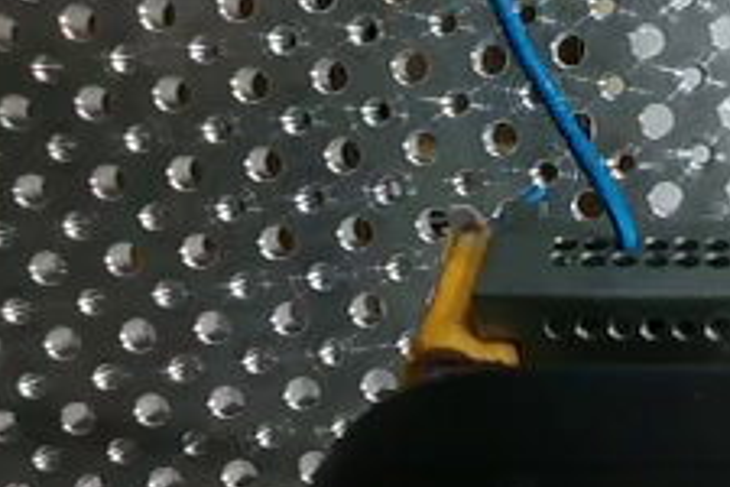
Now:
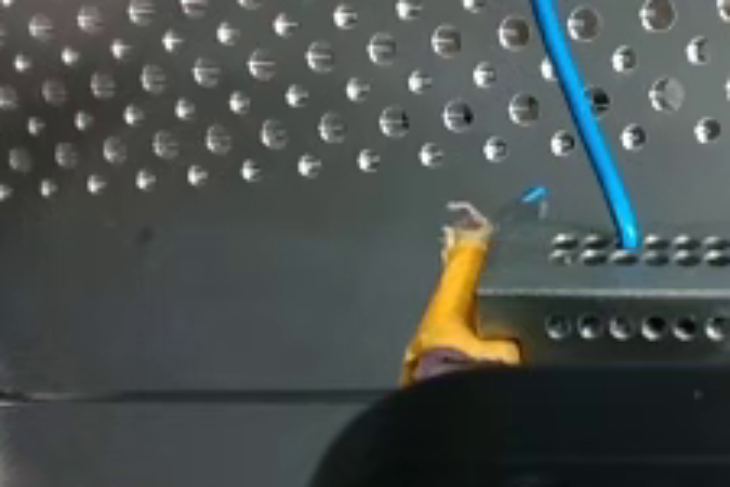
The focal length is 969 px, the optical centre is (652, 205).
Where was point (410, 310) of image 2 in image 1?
out of view
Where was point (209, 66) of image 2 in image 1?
out of view
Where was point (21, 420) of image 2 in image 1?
out of view
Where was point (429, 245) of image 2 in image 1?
out of view
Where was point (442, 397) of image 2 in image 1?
on the gripper
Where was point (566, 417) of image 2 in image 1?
on the gripper
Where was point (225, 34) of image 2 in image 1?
out of view
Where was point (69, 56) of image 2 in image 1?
out of view
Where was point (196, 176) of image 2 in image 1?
out of view
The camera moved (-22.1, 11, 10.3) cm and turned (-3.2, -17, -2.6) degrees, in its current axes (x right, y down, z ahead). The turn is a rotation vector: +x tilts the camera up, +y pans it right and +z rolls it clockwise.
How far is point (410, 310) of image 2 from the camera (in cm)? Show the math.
Same point in image 1: out of view, so can't triangulate
Estimated depth: about 27.9 cm
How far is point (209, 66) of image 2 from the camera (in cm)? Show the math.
Same point in image 1: out of view, so can't triangulate
Estimated depth: about 28.9 cm
